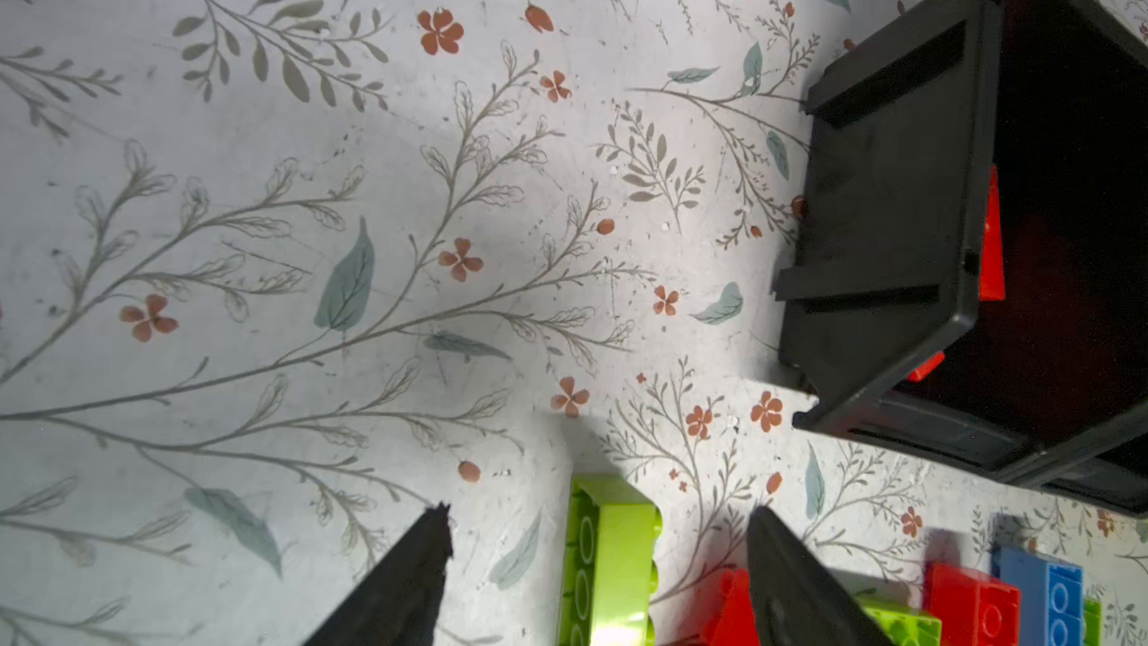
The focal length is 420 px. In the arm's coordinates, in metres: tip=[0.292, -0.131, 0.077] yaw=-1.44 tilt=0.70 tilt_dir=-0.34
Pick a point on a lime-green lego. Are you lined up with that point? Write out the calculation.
Lime-green lego: pixel (609, 568)
Where the gripper would land if lowered vertically: (533, 463)
Offset right in the image ≈ 0.015 m
Offset up in the image ≈ -0.021 m
Image right, in the arm's axes = (cos(yaw), sin(yaw)) = (cos(-1.44), sin(-1.44)) = (0.130, -0.991)
Image up, in the arm's axes = (-sin(yaw), cos(yaw)) = (0.991, 0.130)
Move = offset right × image right + offset up × image up = 0.015 × (0.130, -0.991) + (-0.021) × (0.991, 0.130) = (-0.019, -0.018) m
Goal = tip + move = (0.292, -0.131) + (-0.019, -0.018) = (0.273, -0.149) m
Distance to move = √((-0.019)² + (-0.018)²) = 0.026 m
Lined up (within 0.02 m)? 0.026 ≥ 0.02, so no
